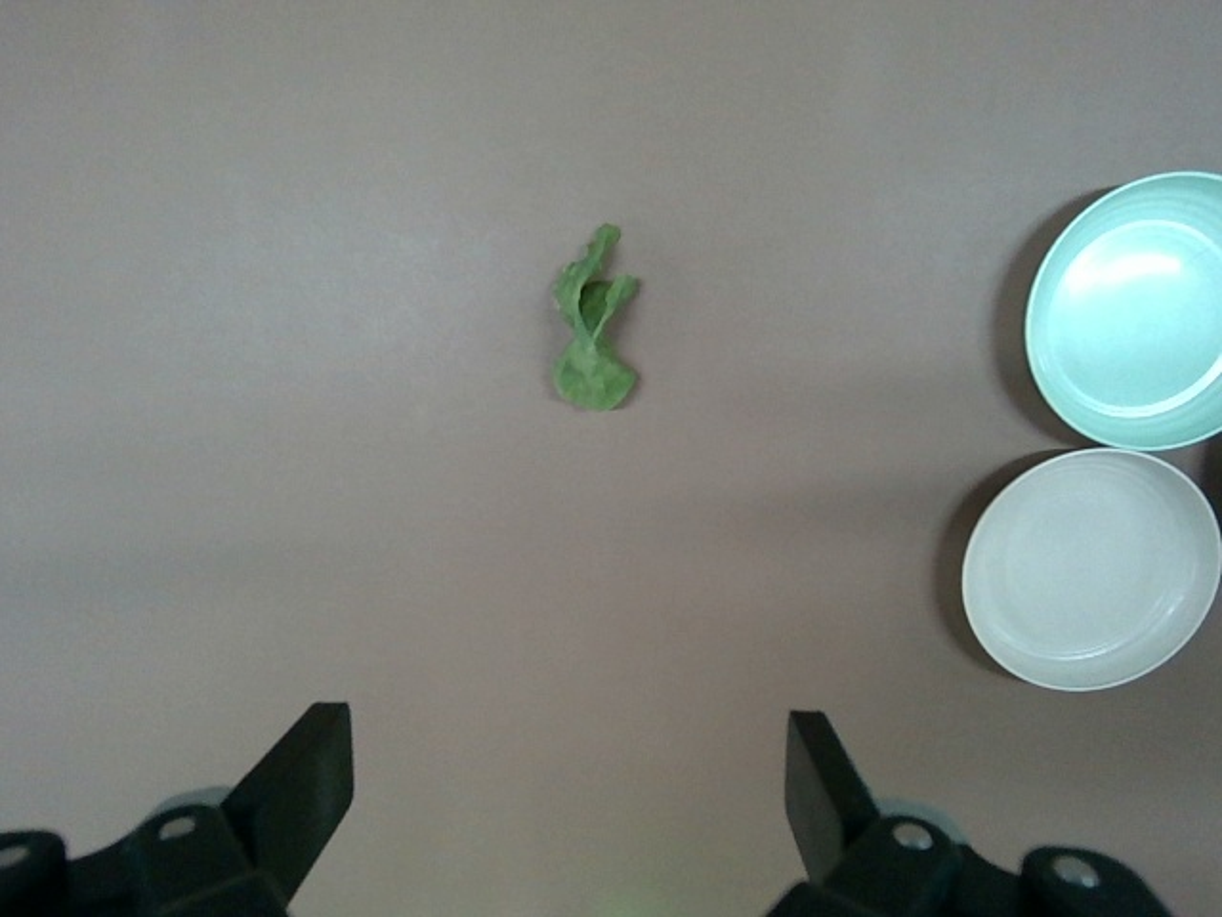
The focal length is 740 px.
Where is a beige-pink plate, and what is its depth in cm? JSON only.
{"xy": [1089, 572], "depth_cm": 58.5}
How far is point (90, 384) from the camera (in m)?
0.58
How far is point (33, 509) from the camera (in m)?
0.60
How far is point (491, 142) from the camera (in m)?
0.54
